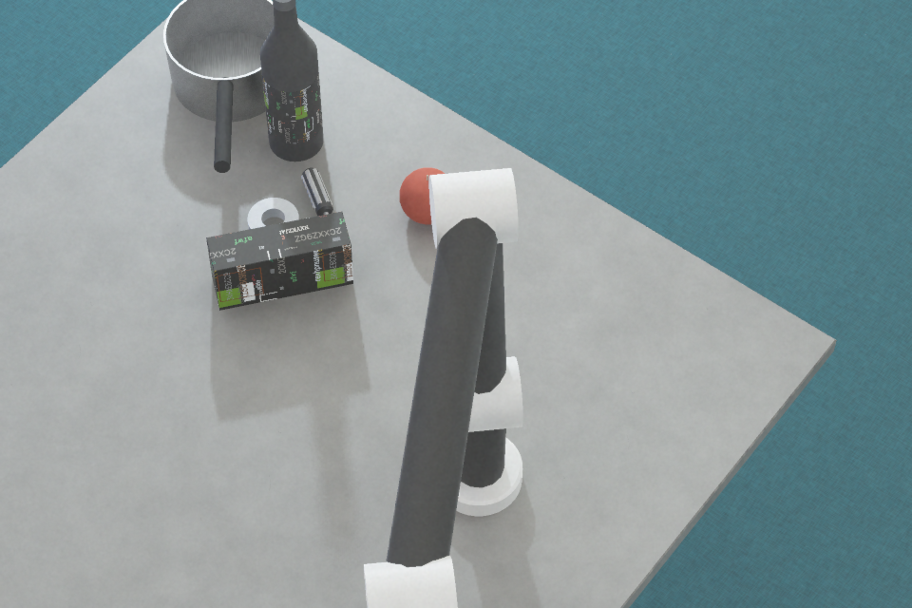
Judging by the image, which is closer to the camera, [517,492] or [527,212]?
[517,492]

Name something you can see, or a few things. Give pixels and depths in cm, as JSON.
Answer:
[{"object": "pot", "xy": [218, 63], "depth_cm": 319.5}, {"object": "box", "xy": [280, 260], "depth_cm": 290.3}]

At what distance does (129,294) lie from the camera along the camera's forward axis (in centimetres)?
297.5

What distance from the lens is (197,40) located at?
10.546 ft

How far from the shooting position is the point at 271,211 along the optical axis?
3.037 m

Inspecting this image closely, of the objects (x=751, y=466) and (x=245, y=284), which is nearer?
(x=245, y=284)

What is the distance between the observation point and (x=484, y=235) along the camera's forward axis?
2465mm

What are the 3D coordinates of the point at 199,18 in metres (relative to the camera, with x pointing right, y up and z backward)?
(-0.363, 0.405, -3.186)

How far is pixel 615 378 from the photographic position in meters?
2.905

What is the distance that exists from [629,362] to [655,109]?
1.138 metres

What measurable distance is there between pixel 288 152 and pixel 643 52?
3.739 feet

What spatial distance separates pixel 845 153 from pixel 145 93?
1.344 m

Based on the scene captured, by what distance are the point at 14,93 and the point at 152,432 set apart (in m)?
1.310

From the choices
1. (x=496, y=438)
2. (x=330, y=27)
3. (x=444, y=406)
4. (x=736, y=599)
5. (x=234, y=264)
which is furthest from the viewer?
(x=330, y=27)

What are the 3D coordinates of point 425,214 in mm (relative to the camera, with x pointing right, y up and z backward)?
(-41, 120, -2997)

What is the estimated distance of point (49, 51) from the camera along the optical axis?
4038mm

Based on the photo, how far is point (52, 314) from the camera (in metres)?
2.957

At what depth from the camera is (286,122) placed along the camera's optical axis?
9.942 ft
